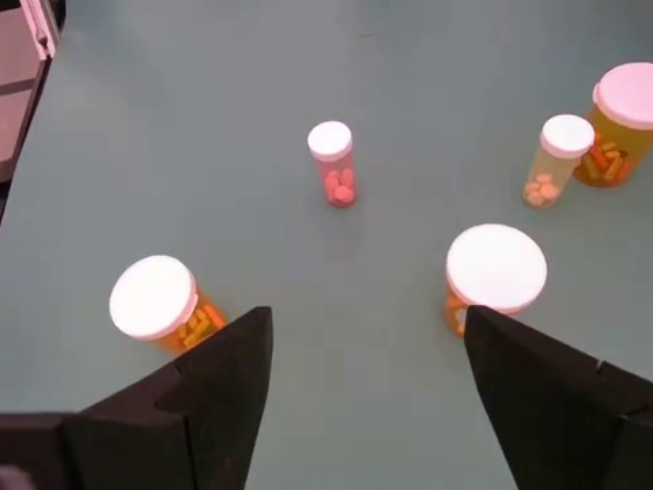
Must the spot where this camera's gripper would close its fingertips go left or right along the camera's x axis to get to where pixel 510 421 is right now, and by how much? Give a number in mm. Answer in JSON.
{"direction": "right", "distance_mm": 25}

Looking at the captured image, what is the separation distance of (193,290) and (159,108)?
0.228m

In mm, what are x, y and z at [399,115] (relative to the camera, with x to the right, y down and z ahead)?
(56, -101, 342)

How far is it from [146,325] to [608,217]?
0.924ft

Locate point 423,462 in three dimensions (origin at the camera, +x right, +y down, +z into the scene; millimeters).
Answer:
(51, 114, 228)

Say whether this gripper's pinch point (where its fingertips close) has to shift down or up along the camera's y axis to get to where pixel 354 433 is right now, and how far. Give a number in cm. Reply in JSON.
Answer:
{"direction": "down", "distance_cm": 8.5}

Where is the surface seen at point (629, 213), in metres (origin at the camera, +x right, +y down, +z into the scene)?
(0.191, -0.020, 0.276)

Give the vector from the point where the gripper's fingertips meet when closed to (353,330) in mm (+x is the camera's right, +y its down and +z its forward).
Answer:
(6, 33, 159)

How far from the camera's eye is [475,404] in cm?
23.8

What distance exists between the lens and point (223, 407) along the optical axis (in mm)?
70

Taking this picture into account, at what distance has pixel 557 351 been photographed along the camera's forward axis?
77 millimetres

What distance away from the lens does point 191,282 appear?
227 mm

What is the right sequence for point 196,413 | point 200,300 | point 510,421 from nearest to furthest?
point 196,413 → point 510,421 → point 200,300

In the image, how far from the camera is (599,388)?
64 millimetres

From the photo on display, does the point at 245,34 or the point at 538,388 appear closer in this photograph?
the point at 538,388

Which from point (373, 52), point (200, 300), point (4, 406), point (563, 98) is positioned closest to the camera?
point (200, 300)

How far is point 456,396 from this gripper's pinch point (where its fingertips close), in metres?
0.159

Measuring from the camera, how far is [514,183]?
11.76 inches

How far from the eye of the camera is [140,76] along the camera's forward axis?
1.344 feet

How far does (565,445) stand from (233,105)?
36.0 centimetres

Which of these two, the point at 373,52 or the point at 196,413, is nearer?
the point at 196,413

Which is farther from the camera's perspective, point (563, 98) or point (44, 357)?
point (563, 98)

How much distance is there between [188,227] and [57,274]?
0.101 metres

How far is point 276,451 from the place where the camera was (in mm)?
242

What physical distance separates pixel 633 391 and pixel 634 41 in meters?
0.386

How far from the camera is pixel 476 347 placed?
9.9cm

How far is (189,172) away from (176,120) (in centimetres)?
6.1
